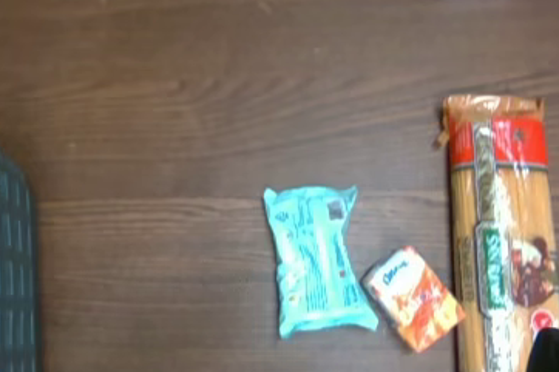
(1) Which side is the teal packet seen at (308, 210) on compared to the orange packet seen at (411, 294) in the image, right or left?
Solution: left
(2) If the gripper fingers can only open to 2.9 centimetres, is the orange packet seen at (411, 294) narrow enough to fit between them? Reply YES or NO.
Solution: NO
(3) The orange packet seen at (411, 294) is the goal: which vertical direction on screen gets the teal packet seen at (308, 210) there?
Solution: down
